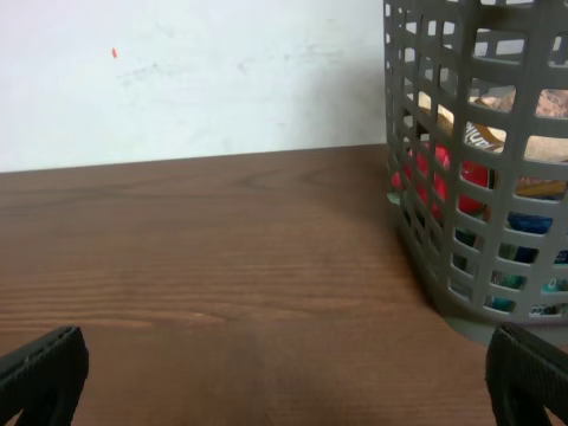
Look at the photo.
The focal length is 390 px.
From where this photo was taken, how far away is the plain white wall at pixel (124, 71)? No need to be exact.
55 centimetres
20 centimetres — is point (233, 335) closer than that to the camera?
no
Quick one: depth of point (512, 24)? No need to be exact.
17 centimetres
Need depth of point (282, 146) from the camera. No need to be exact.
62 centimetres
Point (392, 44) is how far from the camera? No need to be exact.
32 centimetres
